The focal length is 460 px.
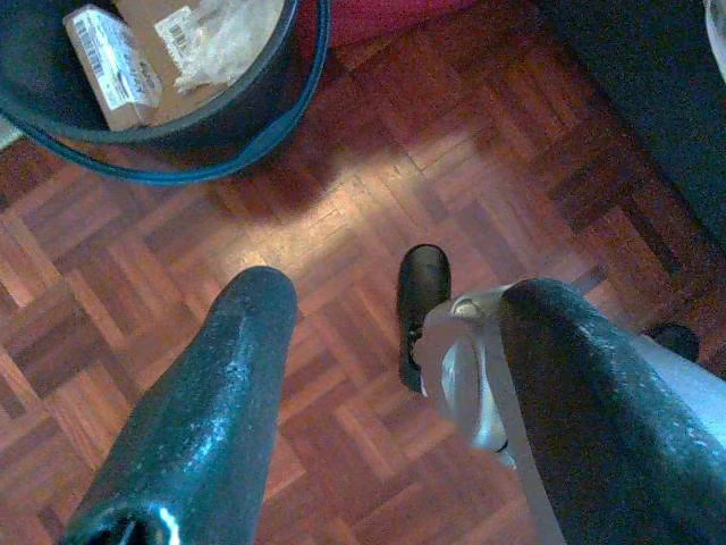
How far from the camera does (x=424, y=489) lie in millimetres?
622

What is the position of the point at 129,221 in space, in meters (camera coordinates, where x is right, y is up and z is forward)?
(-0.331, 0.071, 0.646)

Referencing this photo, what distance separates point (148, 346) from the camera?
63.9 cm

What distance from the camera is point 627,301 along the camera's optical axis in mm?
626

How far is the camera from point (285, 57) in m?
0.436

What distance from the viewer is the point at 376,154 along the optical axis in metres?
0.641

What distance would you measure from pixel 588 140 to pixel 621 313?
0.246 metres

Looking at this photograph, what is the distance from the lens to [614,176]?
630mm

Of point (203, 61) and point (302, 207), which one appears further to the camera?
point (302, 207)

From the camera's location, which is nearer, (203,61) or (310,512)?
(203,61)

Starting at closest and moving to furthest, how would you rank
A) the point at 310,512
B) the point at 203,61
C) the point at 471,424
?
the point at 471,424, the point at 203,61, the point at 310,512

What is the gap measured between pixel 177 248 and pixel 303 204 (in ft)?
0.617

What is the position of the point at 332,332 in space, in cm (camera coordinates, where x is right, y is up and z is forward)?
(-4.2, -8.3, 63.4)

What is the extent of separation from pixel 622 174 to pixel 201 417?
2.311 ft

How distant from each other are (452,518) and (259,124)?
0.563 m

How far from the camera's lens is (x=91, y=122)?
483mm

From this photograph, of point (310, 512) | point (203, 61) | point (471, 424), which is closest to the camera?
point (471, 424)

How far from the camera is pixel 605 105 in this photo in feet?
2.074

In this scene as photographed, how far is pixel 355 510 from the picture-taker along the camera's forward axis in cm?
62.6

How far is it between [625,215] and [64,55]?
714 millimetres

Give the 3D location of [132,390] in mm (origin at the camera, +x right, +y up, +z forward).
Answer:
(-323, -165, 636)

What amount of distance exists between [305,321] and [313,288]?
47 mm

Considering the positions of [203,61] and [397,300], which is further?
[397,300]
